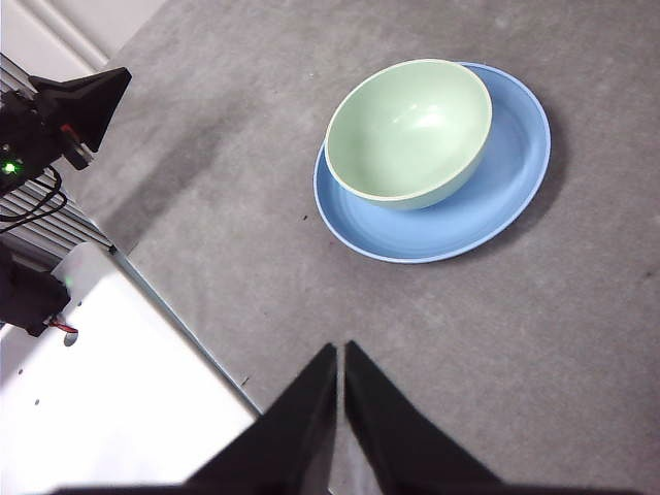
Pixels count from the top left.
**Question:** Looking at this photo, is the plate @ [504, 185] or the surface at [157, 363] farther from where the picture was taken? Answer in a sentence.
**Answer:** Between the surface at [157, 363] and the plate @ [504, 185], the one that lies farther from the camera is the surface at [157, 363].

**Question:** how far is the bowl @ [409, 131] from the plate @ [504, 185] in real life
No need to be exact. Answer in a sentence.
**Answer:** Taking depth into account, the plate @ [504, 185] and the bowl @ [409, 131] are 10 centimetres apart.

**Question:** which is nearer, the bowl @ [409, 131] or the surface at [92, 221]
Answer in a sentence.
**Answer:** Weighing the bowl @ [409, 131] against the surface at [92, 221] for camera distance, the nearer is the bowl @ [409, 131].

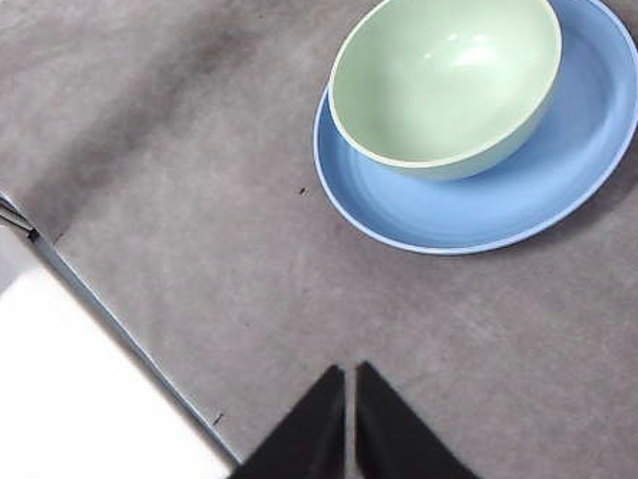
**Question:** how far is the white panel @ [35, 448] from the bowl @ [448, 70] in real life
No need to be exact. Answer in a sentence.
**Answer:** Taking depth into account, the bowl @ [448, 70] and the white panel @ [35, 448] are 37 centimetres apart.

